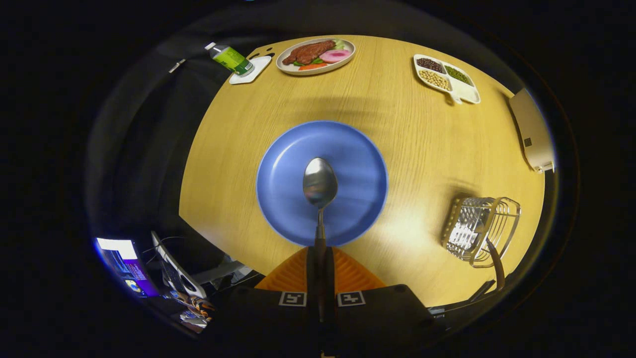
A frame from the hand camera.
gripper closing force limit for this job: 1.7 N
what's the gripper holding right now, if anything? it's holding a metal spoon.
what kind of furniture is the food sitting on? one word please table
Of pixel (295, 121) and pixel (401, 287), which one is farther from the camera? Pixel (295, 121)
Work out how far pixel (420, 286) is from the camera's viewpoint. Approx. 0.196m
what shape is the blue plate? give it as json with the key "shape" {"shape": "round"}
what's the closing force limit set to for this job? the closing force limit is 1.7 N.
